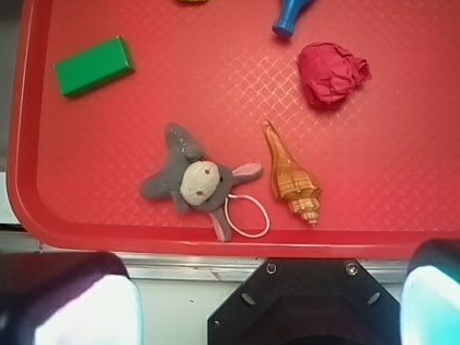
width of the block in scene: 1.3 inches
the block depth estimate: 11.7 inches
the block major axis length: 2.7 inches
